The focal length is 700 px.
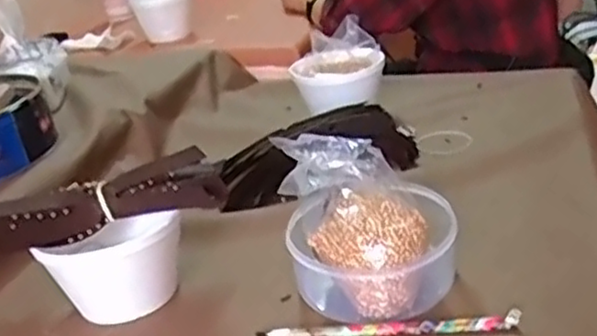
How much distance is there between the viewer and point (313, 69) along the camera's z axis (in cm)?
99.0

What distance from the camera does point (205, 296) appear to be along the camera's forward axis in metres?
0.630

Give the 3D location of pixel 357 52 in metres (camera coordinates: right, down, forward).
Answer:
(0.082, -0.162, 0.980)

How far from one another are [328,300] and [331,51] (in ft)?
1.579

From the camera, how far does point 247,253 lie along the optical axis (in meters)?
0.662

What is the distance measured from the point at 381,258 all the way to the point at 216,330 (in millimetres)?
150

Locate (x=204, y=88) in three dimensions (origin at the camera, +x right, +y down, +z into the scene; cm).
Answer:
(-15.0, -12.6, 112.3)

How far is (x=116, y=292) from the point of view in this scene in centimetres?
60.9

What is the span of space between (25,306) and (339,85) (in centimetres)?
47.6

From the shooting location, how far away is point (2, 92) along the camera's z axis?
2.848 ft

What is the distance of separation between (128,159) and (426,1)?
63.4 cm

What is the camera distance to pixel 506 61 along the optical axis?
133.4 cm

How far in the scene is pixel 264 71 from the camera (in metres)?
1.236

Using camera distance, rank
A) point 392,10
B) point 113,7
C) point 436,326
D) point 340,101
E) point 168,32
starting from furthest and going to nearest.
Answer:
point 113,7, point 168,32, point 392,10, point 340,101, point 436,326

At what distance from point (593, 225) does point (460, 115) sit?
34.2 cm

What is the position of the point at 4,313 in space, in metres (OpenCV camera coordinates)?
(-0.264, 0.131, 0.645)

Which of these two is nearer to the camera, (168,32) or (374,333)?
(374,333)

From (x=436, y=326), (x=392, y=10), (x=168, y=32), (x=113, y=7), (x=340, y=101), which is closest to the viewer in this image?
(x=436, y=326)

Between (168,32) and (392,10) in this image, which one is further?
(168,32)

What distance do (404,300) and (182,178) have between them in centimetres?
22.3

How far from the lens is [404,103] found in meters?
0.988

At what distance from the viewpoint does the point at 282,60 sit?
122.1 cm
